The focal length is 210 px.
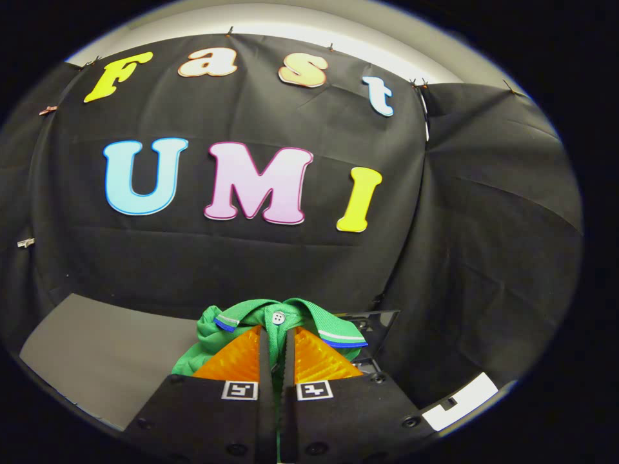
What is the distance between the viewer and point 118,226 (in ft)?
1.739

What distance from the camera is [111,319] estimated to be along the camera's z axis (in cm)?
35.9

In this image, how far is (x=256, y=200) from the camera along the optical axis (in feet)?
2.295

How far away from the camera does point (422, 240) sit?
919 millimetres

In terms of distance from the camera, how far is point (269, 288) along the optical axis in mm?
797

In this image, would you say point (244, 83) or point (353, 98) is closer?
point (244, 83)

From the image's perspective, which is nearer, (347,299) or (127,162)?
(127,162)

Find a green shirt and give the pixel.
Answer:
(275,316)

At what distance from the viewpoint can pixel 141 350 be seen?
1.039 feet

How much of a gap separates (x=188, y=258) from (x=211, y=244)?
10.7cm

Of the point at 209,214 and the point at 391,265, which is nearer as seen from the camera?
the point at 209,214

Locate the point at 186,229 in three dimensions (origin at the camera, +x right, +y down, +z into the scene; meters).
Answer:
(-0.418, -0.013, 0.635)

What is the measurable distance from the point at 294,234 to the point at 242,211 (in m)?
0.214

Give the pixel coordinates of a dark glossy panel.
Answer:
(378, 322)

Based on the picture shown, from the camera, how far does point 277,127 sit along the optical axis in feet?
2.144

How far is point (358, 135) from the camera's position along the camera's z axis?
766 millimetres

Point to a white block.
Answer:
[458,400]

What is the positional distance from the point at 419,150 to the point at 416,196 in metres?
0.274

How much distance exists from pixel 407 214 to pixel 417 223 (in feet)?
0.263

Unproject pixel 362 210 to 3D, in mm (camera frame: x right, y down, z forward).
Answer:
(219, -102, 852)
